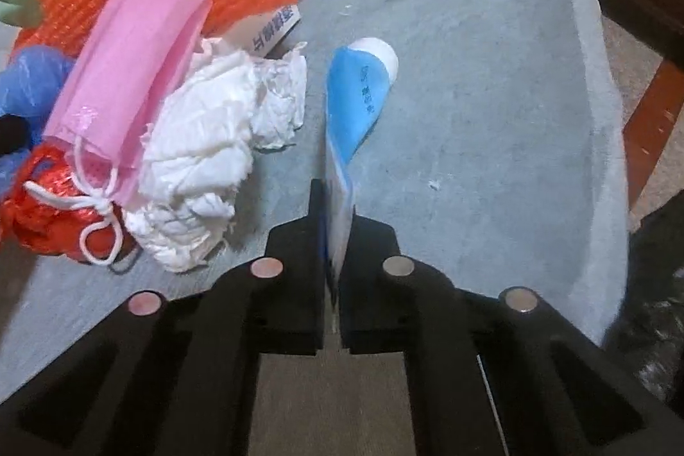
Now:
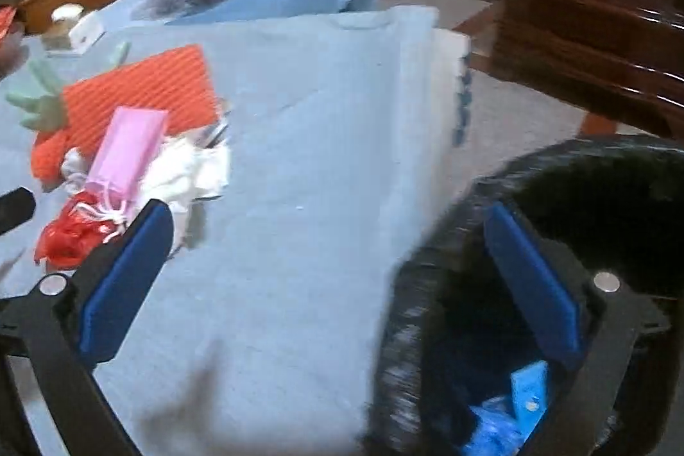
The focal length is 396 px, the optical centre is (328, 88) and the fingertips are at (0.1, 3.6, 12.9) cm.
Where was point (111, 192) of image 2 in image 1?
[88, 155]
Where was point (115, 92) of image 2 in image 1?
out of view
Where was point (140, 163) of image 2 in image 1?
[148, 95]
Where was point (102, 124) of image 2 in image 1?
[93, 15]
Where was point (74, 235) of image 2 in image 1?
[37, 220]
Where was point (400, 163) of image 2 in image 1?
[605, 131]
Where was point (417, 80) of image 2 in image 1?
out of view
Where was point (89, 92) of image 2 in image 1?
out of view
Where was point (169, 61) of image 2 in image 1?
out of view
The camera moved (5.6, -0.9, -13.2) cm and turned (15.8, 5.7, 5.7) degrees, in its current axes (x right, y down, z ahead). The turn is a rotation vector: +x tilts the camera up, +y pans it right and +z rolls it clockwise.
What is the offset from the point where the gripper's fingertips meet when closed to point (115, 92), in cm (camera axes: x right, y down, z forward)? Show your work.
Same point in image 1: out of view, so can't triangulate
Depth by eye ~ 28.8 cm
Right of the camera ~ -17.3 cm
Down from the camera ~ 0.3 cm
Offset = (right, down, depth) - fingertips = (-17.3, 0.3, 28.8) - (0.1, 3.6, 12.9) = (-17.4, -3.3, 15.9) cm
Between the fingers? no
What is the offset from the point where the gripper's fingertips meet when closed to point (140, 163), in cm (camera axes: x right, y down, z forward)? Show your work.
Same point in image 1: (148, 95)
Lens distortion: too large to triangulate
Depth by eye ~ 24.6 cm
Right of the camera ~ -12.9 cm
Down from the camera ~ 5.2 cm
Offset = (right, down, depth) - fingertips = (-12.9, 5.2, 24.6) - (0.1, 3.6, 12.9) = (-13.0, 1.6, 11.7) cm
Between the fingers? no
